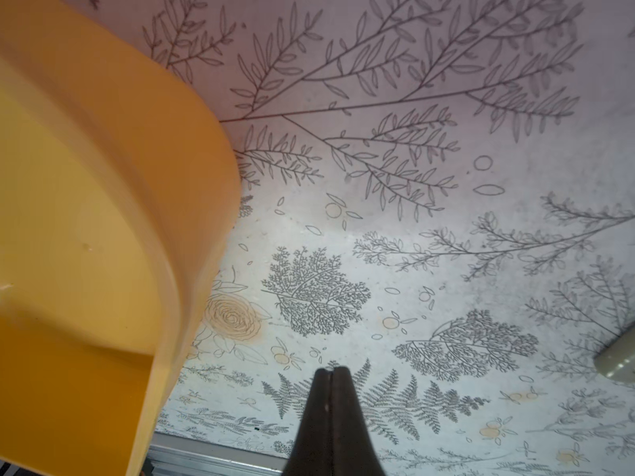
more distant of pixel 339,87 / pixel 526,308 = pixel 526,308
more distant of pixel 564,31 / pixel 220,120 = pixel 220,120
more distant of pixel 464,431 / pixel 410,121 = pixel 464,431
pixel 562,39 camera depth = 3 inches
